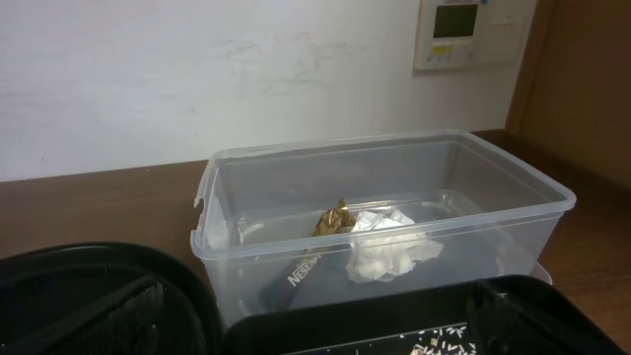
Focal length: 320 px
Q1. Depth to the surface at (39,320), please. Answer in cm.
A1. 29.6 centimeters

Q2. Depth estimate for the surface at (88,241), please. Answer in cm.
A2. 40.6 centimeters

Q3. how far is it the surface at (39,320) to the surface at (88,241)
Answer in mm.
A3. 126 millimeters

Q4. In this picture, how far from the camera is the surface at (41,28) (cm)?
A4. 47.2 centimeters

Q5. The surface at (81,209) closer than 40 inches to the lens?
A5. yes

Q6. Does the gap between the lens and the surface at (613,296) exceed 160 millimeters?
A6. yes

